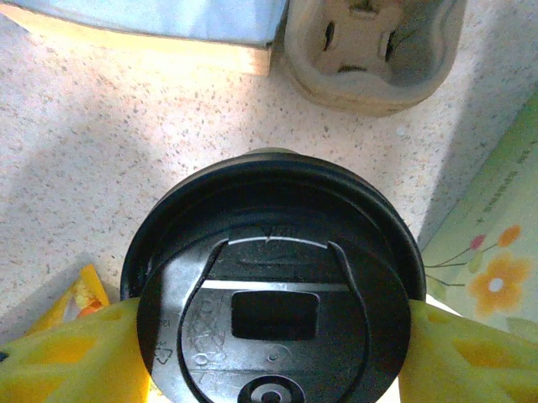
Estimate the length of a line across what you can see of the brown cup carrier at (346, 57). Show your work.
True size ~ 10.3 cm
Edges: (285, 57), (454, 57)
Apparent size = 454 - 285 = 169 px
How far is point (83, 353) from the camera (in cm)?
6.8
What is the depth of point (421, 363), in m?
0.075
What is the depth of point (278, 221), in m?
0.072
